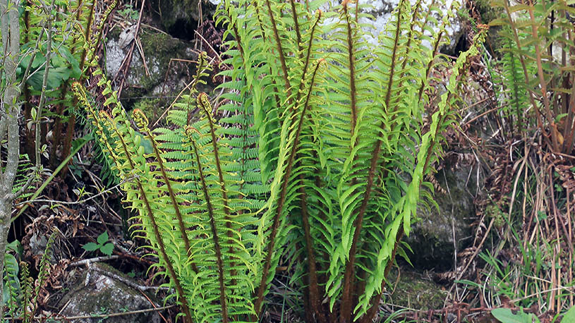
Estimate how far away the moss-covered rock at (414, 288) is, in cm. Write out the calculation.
Edge pixels: (387, 284), (447, 295)
Physical size ≈ 25.6 cm
Size in the image = sqrt((447 - 387)^2 + (295 - 284)^2) = 61 px
Focal length ≈ 640 px
Depth = focal length * physical size / size in the image = 640 * 25.6 / 61 = 268.6 cm
